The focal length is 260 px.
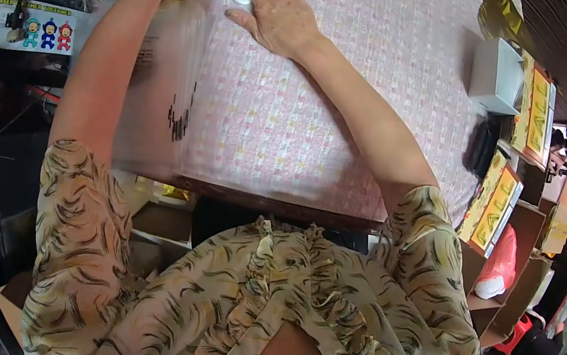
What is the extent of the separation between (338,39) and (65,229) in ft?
1.35

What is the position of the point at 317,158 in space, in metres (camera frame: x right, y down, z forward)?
(0.050, -0.028, 0.374)

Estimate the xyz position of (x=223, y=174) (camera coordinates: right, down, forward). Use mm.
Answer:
(-86, -4, 364)

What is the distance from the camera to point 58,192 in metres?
0.16

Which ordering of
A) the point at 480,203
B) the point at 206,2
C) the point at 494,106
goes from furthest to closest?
the point at 480,203, the point at 494,106, the point at 206,2

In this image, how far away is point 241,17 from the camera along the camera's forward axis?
0.31m

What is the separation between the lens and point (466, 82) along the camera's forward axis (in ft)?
1.20

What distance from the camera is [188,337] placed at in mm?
158

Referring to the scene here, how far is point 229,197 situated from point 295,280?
162 mm

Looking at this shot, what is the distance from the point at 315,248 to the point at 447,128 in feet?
1.01

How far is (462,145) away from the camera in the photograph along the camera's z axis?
39.2cm

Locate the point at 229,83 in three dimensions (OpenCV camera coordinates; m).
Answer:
(-0.075, -0.134, 0.343)

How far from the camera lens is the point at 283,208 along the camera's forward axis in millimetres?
379

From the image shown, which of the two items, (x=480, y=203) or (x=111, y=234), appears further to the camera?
(x=480, y=203)

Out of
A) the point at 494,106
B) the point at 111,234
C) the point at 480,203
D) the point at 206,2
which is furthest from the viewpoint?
the point at 480,203

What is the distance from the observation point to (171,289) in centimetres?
19.1

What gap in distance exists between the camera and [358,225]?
39.8 centimetres

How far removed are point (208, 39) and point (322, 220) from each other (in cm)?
31.9

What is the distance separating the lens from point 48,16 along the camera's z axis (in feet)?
1.58

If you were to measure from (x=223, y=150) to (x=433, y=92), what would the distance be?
361mm

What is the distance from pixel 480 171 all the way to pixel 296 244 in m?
0.38

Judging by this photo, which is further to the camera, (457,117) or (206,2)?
(457,117)

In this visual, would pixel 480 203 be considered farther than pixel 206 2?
Yes
